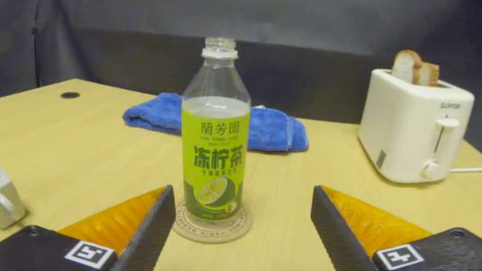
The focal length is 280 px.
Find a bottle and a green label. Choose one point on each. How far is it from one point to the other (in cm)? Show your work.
Bottle: pixel (214, 96), depth ≈ 20.2 cm
Green label: pixel (214, 136), depth ≈ 19.9 cm
Offset in the image plane ≈ 3.3 cm
Depth offset = 20.2 - 19.9 = 0.3 cm
Total distance = √(offset in the image plane² + depth offset²) = √(3.3² + 0.3²) = 3.3 cm
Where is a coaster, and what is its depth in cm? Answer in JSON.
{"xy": [202, 233], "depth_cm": 22.0}
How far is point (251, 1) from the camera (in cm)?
60.2
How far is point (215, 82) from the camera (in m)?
0.206
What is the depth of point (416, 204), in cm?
26.5
